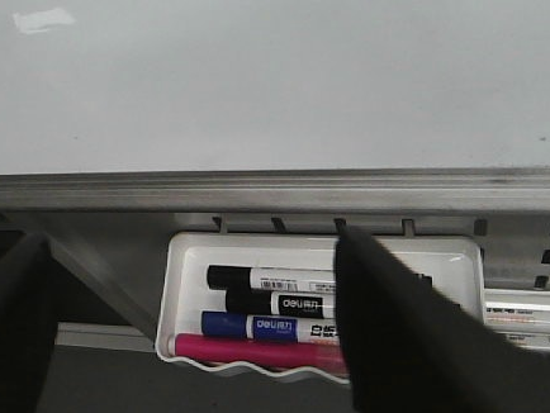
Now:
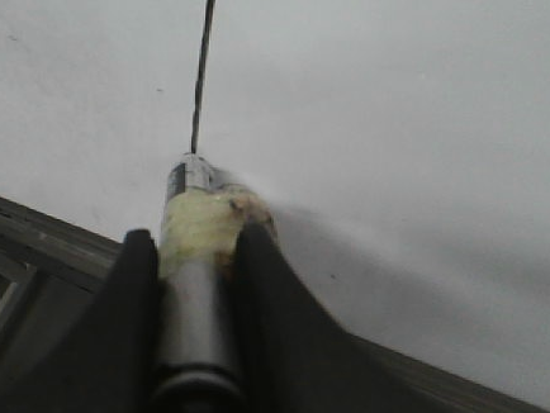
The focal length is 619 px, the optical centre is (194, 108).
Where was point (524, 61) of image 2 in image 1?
out of view
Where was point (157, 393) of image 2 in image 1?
on the gripper
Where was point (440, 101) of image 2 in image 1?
[103, 10]
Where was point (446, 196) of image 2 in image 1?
[119, 64]
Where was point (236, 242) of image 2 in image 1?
on the gripper
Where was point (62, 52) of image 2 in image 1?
out of view
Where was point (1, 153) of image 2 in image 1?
out of view
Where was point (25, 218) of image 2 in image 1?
out of view
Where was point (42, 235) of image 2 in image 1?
out of view
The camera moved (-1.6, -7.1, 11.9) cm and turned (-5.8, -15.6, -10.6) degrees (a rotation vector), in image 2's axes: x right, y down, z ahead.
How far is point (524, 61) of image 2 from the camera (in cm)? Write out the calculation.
In image 1: out of view, so can't triangulate
Depth by eye ~ 14.5 cm
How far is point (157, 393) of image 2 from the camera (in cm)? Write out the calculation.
In image 1: it moves with the camera, so can't triangulate
Depth by eye ~ 7.8 cm
